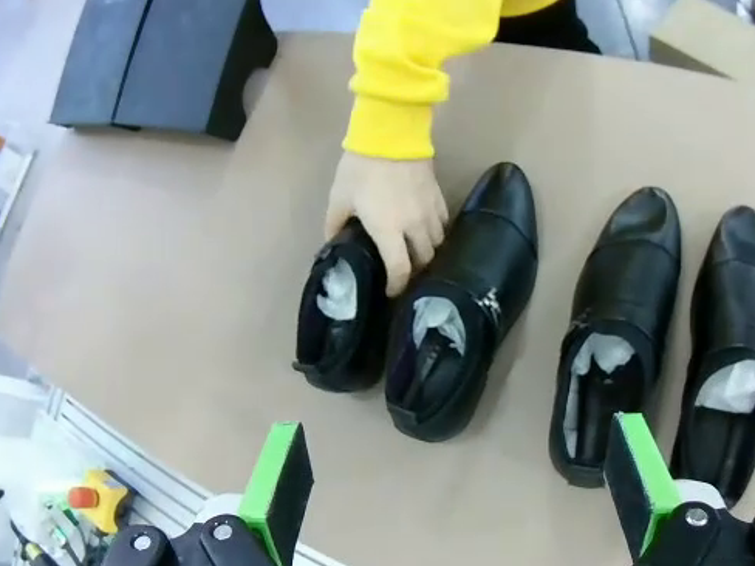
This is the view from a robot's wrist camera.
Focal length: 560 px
**Please work out how wide the black shoe at (475, 286) is. Use centimetres. Roughly is fine. Leave out the unit.**
9

